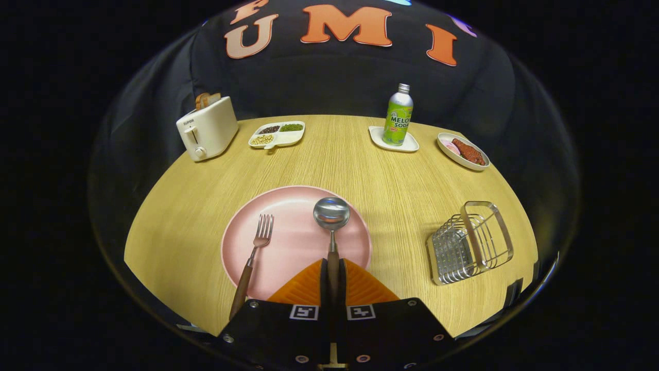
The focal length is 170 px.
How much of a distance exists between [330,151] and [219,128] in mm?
314

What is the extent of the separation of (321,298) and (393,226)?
0.19 m

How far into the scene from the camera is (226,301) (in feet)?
0.46

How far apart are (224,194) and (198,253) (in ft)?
0.48

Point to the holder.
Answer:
[469, 242]

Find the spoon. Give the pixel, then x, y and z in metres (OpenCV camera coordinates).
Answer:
(331, 226), at (-0.002, 0.046, 0.193)

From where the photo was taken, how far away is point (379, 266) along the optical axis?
7.81 inches

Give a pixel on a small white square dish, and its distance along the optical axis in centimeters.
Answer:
(378, 138), 44.0 centimeters

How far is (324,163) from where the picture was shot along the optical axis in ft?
1.17

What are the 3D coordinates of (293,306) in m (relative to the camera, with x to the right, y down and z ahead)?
(-0.020, 0.067, 0.066)

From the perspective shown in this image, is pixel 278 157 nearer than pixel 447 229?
No

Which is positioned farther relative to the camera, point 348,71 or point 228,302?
point 348,71

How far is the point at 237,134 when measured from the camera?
19.01 inches

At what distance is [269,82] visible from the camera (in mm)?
532

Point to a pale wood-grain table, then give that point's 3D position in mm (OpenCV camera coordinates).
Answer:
(360, 165), at (59, -67, 355)

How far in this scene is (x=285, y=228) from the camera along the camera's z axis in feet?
0.76

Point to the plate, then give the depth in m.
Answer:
[294,206], 0.260 m

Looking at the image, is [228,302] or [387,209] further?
[387,209]

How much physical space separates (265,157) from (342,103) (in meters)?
0.45

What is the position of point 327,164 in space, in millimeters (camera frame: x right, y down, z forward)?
(-12, -69, 355)

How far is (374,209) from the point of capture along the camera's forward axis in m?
0.27

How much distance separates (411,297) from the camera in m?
0.16
